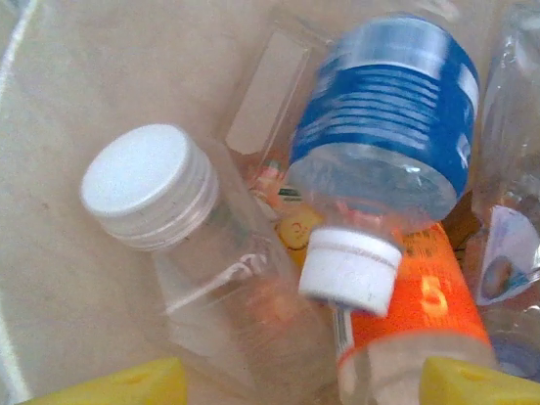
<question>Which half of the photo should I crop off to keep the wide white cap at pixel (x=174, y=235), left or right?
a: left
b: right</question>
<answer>b</answer>
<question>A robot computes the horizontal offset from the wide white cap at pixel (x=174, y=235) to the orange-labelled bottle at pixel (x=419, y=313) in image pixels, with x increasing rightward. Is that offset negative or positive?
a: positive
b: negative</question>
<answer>a</answer>
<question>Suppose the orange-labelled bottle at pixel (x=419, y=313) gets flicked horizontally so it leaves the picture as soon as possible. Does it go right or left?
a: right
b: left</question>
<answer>a</answer>
